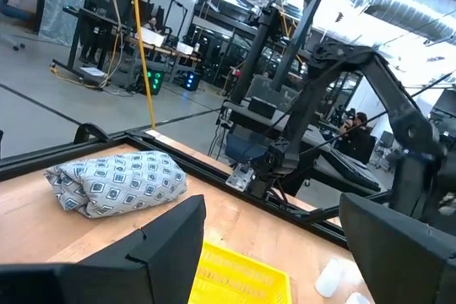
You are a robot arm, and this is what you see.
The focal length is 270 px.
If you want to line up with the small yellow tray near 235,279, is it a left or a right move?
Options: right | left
left
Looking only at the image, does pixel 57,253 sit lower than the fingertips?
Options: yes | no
yes
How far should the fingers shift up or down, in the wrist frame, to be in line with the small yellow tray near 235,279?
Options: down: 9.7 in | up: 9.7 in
down: 9.7 in
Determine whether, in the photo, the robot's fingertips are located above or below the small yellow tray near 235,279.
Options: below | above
above
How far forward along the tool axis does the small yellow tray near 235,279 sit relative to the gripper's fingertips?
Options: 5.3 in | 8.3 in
8.3 in
